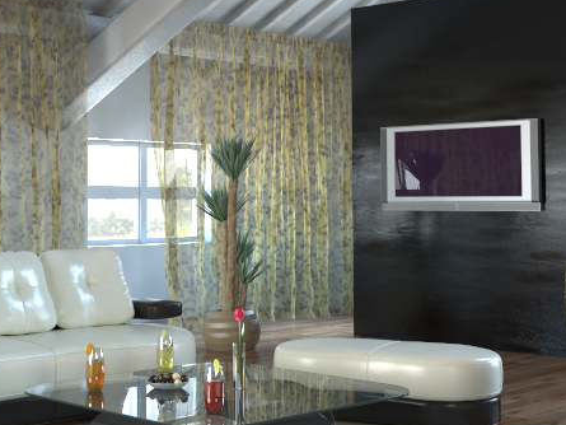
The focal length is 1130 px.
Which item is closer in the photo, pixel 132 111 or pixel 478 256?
pixel 478 256

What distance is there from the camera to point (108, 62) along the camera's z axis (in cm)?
853

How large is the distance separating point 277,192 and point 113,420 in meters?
12.9

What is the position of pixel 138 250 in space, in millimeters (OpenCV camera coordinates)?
(-1283, 329, 9967)

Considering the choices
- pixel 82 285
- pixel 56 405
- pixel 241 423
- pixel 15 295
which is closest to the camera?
pixel 241 423

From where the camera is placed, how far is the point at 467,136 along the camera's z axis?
8257mm

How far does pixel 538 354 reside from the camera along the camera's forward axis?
314 inches

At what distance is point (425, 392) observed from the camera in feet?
17.1

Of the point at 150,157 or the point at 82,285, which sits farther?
the point at 150,157

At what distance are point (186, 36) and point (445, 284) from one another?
7.70 meters

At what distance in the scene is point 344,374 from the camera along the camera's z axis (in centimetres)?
538

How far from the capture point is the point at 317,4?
10.1 metres

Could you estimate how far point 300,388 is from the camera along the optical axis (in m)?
4.60

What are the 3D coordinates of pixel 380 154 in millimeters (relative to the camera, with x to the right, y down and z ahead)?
(754, -451, 8761)

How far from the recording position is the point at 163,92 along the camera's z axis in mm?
15201

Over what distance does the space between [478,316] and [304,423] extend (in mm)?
4224

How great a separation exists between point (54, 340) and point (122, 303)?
0.70 meters

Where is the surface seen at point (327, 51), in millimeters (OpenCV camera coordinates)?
(697, -2525, 17618)

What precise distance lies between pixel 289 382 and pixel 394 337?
410 cm

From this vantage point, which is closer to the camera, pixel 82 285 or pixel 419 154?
pixel 82 285

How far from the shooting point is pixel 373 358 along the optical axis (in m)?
5.35

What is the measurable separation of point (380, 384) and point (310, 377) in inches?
13.4

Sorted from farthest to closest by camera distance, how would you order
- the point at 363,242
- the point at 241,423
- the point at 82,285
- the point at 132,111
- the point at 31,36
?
the point at 31,36 → the point at 132,111 → the point at 363,242 → the point at 82,285 → the point at 241,423
